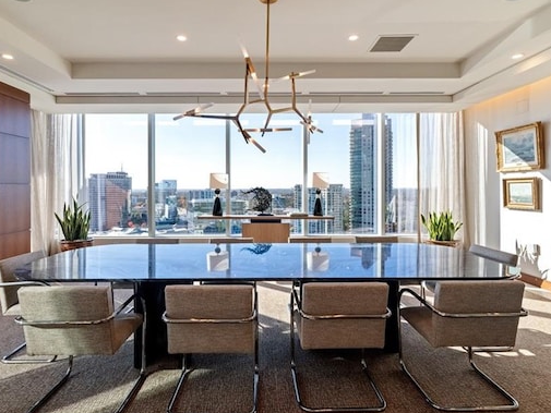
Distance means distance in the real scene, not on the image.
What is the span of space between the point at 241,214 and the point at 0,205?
136 inches

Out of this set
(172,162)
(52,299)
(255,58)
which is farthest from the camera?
(172,162)

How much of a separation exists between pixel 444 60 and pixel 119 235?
19.8 ft

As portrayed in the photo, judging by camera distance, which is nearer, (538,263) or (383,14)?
(383,14)

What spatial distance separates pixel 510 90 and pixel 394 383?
4.46 meters

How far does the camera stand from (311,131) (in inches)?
129

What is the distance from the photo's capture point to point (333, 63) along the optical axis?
4.20m

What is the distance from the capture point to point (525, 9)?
2939 millimetres

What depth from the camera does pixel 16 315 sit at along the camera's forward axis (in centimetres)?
243

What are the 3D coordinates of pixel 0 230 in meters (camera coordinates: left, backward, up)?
(3.39, -4.04, -0.29)

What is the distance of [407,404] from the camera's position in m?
2.04

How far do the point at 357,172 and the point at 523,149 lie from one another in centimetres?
256

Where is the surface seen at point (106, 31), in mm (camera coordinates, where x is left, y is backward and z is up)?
(1704, -3301, 1769)

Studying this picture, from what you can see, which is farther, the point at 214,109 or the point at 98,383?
the point at 214,109

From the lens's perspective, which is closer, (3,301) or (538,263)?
(3,301)

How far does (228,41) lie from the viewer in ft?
11.7

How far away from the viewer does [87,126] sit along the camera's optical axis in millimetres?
6230

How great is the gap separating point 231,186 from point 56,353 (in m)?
4.65

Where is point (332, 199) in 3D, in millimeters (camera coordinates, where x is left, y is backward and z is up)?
(-1094, -6443, 129)

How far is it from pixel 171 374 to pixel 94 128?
545cm

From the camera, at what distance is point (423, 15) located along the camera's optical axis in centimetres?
299

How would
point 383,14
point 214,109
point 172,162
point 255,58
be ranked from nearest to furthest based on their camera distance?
1. point 383,14
2. point 255,58
3. point 214,109
4. point 172,162

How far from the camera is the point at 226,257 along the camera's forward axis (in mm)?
2605
